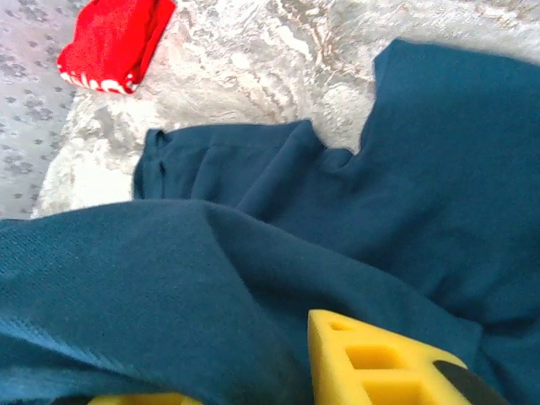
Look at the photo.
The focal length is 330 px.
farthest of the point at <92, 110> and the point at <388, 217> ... point at <92, 110>
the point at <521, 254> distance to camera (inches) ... 7.1
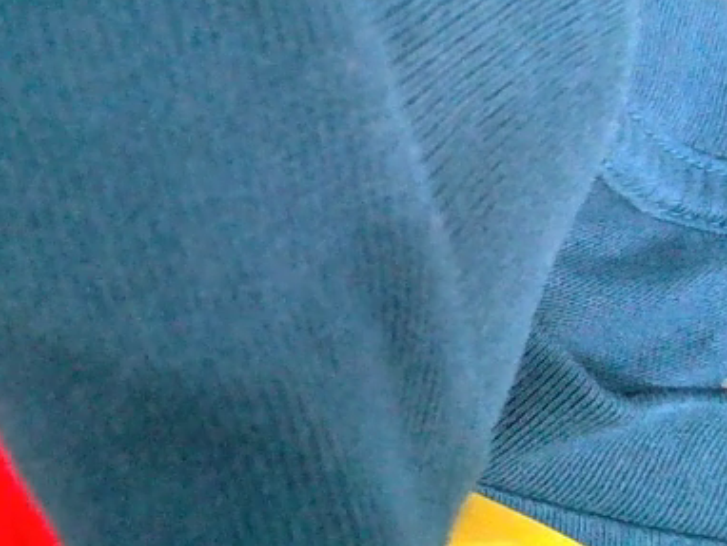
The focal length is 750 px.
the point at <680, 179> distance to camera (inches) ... 5.3
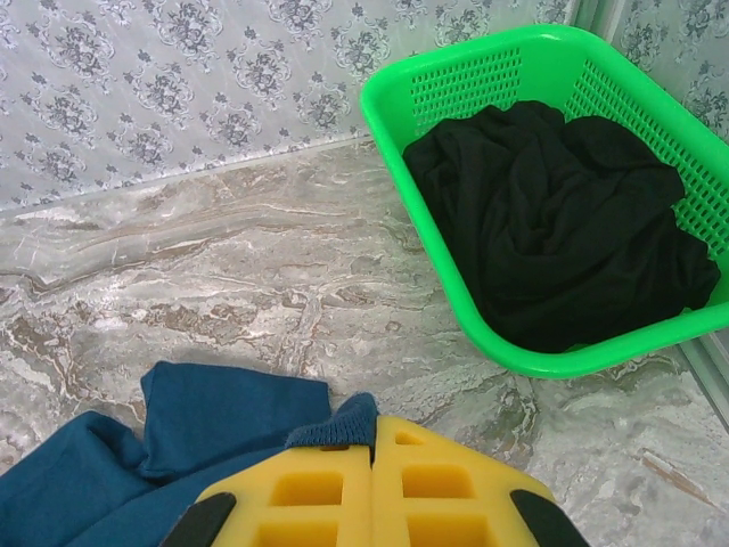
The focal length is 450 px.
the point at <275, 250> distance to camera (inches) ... 19.2
